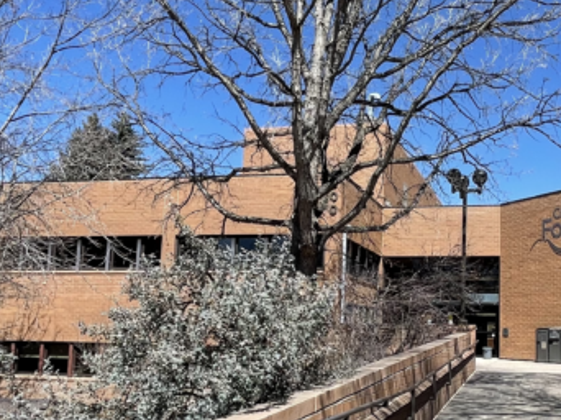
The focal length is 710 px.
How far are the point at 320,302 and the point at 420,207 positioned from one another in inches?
804

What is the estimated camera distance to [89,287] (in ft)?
77.3

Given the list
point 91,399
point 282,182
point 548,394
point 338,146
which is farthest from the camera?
point 282,182

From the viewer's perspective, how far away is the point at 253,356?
592 cm

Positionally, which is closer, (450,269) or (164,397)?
(164,397)

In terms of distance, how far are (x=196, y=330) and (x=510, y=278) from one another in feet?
79.6

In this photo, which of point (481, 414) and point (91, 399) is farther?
point (481, 414)

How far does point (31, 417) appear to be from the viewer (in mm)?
6049

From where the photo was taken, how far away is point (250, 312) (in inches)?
240

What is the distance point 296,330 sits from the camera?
20.3 ft

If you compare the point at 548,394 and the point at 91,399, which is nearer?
the point at 91,399

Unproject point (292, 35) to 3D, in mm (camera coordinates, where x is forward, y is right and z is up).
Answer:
(9473, 213, 2227)

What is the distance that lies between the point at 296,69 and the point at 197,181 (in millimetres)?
2149

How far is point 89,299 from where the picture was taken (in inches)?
924

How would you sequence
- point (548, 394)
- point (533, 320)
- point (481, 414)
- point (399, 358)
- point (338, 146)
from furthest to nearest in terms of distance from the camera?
1. point (533, 320)
2. point (338, 146)
3. point (548, 394)
4. point (481, 414)
5. point (399, 358)

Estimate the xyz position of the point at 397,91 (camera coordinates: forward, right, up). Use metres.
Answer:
(10.27, 1.73, 1.70)

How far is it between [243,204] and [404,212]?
12726mm

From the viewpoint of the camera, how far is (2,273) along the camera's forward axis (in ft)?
32.0

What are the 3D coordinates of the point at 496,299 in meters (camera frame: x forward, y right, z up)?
(29.47, 9.38, -3.89)

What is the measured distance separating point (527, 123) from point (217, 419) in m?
6.52

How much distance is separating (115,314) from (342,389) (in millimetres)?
2143

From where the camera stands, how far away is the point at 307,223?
9179 mm

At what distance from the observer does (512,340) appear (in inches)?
1081
